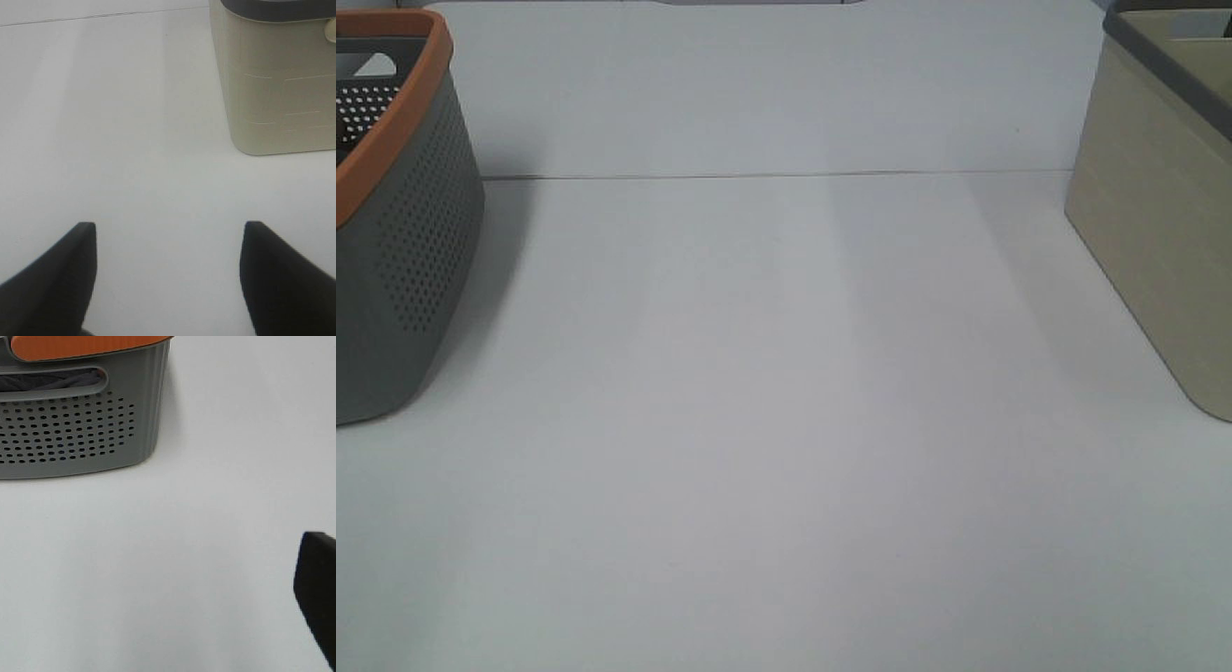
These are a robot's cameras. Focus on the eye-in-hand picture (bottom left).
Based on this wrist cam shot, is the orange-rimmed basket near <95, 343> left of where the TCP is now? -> Yes
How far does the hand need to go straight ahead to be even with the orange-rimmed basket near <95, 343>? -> 21.9 centimeters
